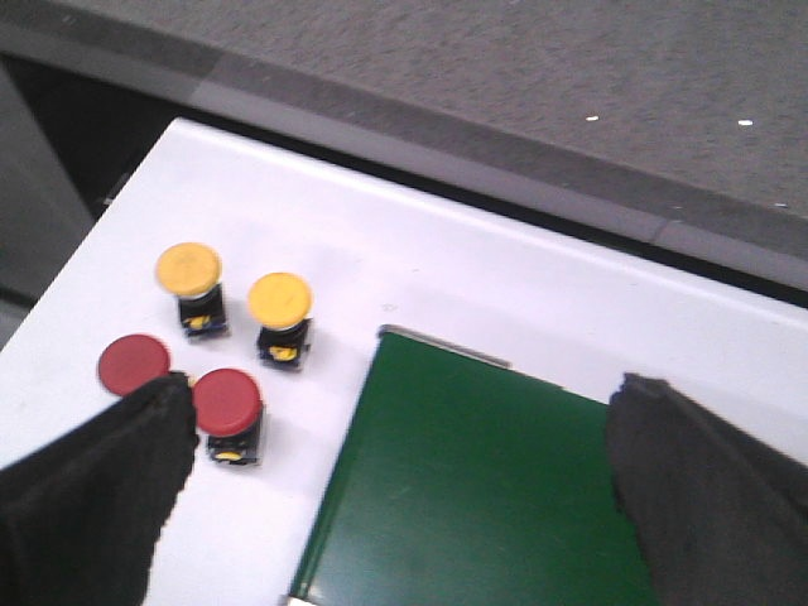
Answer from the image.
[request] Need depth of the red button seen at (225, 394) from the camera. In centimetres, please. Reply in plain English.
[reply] Depth: 33.2 cm.
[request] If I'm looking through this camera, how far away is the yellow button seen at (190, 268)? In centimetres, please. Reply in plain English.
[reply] Roughly 37.1 cm from the viewpoint.
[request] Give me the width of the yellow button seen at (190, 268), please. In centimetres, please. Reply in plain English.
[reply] 3.6 cm wide.
